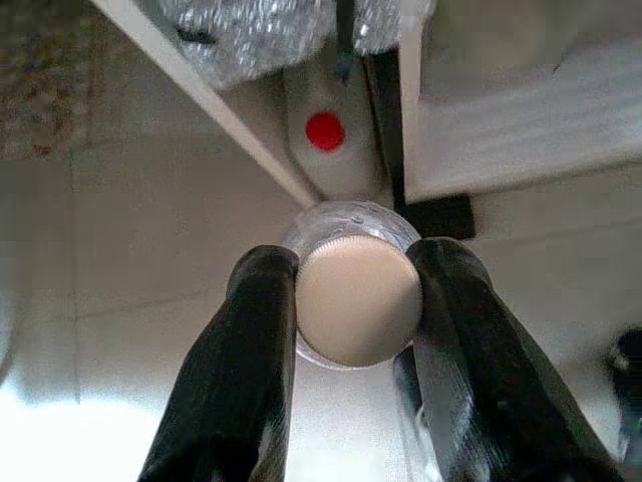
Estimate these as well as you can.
From this vantage point, how far off is the point at [220, 93]? Answer in cm. Format: JSON
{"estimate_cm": 26.4}
Do you have the cream cap in sight? Format: JSON
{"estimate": true}
How far does the point at [1, 132] lie from the point of view of this shot? Answer in cm. Format: JSON
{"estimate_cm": 89.3}
